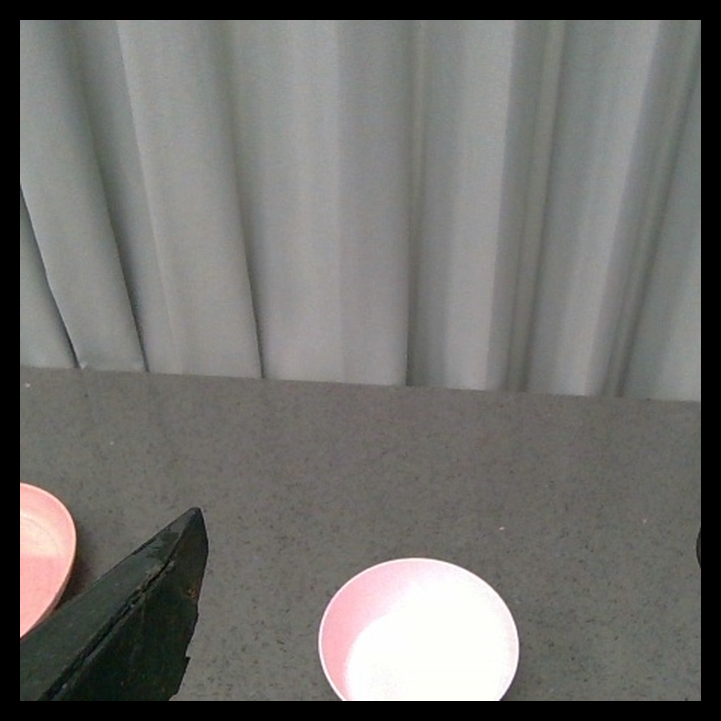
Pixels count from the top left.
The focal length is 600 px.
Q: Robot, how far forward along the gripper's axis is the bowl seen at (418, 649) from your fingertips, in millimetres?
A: Close to 191 mm.
